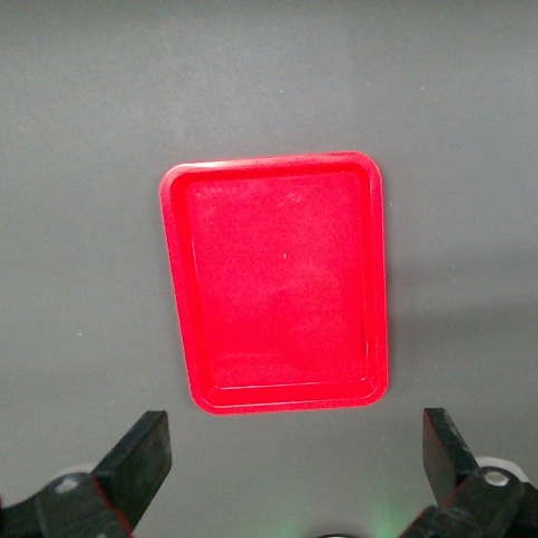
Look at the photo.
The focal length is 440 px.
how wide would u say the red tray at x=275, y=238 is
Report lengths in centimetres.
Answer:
26.4 cm
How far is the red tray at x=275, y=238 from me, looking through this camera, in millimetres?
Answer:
556 mm
